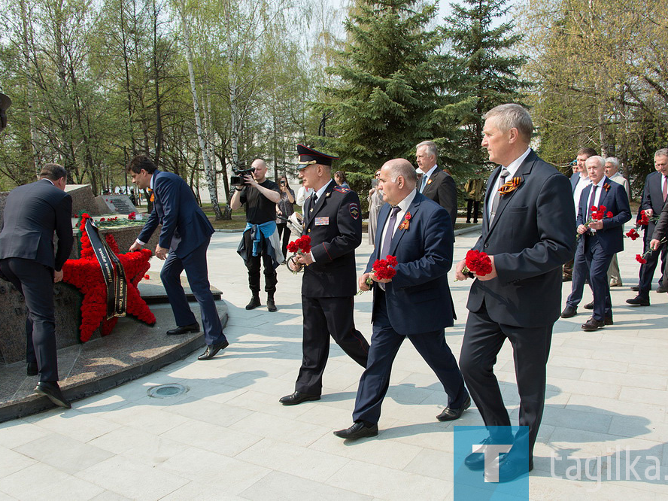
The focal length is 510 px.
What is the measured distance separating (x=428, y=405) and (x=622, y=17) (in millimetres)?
22216

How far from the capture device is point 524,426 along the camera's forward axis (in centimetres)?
287

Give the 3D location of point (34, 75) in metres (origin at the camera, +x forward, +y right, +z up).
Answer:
(22.17, -12.79, 7.48)

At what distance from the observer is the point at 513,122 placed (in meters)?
2.70

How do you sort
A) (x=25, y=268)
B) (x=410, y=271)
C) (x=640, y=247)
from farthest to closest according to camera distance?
(x=640, y=247), (x=25, y=268), (x=410, y=271)

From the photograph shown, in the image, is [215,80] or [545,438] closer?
[545,438]

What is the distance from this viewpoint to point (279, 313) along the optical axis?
23.4ft

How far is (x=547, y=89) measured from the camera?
23714 millimetres

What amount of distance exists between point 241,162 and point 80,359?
27582 millimetres

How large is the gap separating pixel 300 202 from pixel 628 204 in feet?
22.8

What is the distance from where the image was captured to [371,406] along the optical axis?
3388mm

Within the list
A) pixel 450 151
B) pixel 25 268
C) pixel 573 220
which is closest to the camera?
pixel 573 220

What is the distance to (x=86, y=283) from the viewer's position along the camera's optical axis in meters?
5.24

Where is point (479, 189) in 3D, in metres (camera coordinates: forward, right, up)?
(19.68, 5.59, 2.32)

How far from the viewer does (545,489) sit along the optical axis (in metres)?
2.78

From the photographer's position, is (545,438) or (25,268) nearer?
(545,438)

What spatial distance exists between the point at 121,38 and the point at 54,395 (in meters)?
24.4

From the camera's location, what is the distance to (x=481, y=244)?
114 inches

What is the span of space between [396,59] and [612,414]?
52.9 ft

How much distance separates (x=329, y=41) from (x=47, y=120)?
18.3 meters

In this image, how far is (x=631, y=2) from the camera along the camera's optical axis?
20.3 m

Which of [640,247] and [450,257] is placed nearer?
[450,257]

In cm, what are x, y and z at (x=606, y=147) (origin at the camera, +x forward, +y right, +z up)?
(2434, 1300, 493)
